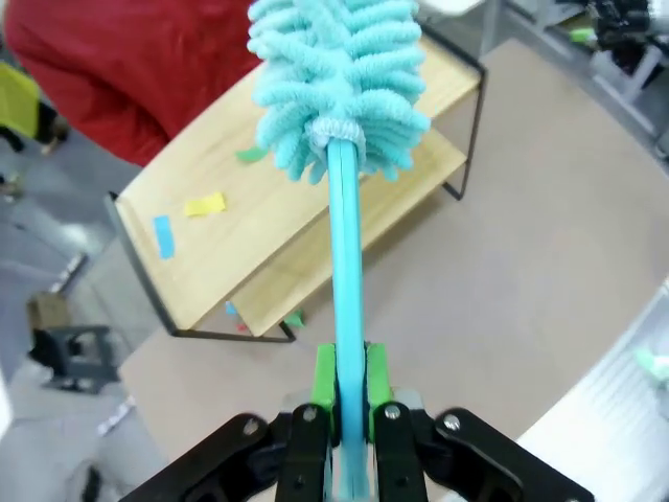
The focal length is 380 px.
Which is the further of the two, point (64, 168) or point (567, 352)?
point (64, 168)

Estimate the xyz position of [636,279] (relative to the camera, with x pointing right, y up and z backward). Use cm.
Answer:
(55.7, -4.1, -55.8)

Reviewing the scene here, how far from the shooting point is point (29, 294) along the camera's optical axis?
208.5 centimetres

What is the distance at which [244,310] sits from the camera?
0.534m

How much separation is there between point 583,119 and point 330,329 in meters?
0.673

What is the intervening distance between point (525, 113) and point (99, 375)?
2.087m

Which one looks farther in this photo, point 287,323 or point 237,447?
point 287,323

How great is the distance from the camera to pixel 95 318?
189.3cm

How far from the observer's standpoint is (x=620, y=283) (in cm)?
56.5

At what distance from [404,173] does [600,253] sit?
41.1 centimetres

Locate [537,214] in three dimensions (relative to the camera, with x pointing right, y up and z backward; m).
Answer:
(0.362, 0.079, -0.628)

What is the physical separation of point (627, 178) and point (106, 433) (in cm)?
249.4

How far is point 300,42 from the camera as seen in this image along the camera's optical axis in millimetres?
117

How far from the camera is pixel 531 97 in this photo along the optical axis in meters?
0.679

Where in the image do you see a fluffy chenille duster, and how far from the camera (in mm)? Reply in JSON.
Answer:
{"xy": [340, 77], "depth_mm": 117}

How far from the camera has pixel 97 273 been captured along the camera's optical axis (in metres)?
1.962

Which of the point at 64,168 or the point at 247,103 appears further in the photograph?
the point at 64,168

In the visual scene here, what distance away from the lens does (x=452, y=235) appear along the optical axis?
65.6 centimetres
